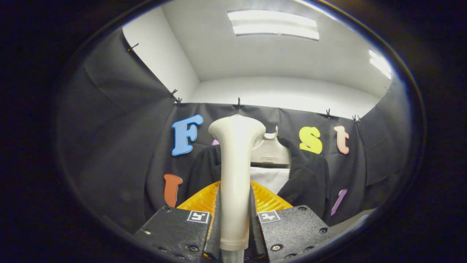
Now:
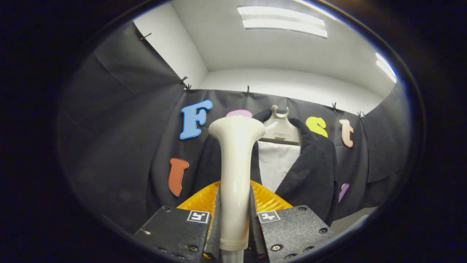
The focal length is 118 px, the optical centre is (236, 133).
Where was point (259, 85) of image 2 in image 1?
[251, 95]
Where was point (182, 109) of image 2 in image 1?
[173, 125]
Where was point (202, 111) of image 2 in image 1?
[192, 126]
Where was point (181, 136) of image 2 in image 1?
[173, 153]
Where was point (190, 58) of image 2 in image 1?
[181, 69]
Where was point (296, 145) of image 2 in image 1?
[285, 168]
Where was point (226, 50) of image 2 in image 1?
[217, 60]
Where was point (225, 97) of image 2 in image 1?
[216, 110]
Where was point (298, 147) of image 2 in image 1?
[287, 170]
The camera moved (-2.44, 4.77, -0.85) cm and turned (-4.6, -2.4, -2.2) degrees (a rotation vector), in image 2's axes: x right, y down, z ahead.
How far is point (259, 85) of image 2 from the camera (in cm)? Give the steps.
In image 1: (251, 95)
Lens distortion: too large to triangulate
Depth ≈ 147.4 cm
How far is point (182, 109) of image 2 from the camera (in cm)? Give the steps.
In image 1: (173, 125)
Lens distortion: too large to triangulate
Depth ≈ 79.7 cm
